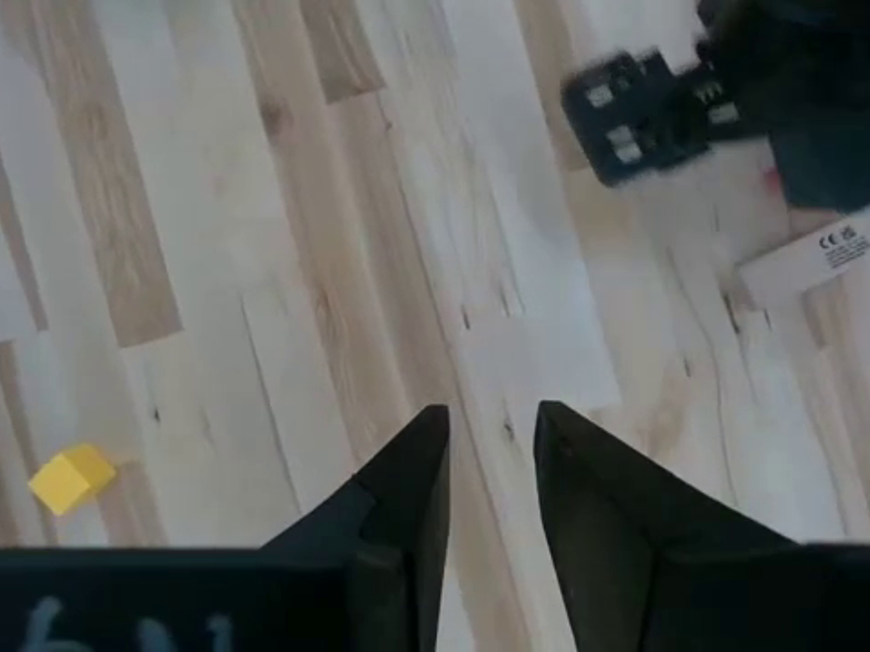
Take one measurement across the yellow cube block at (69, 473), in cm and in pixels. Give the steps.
Real size ~ 3.4 cm
Opposite edges: (53, 457), (91, 496)
Size in the image = sqrt((91 - 53)**2 + (496 - 457)**2) = 54 px
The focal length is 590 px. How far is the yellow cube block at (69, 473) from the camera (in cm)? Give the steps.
Distance from the camera = focal length * real size / size in the image = 590 * 3.4 / 54 = 37.1 cm
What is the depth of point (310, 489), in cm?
38.6
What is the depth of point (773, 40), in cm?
22.3
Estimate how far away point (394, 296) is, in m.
0.38
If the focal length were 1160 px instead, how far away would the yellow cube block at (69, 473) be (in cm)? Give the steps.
Distance from the camera = focal length * real size / size in the image = 1160 * 3.4 / 54 = 73.0 cm
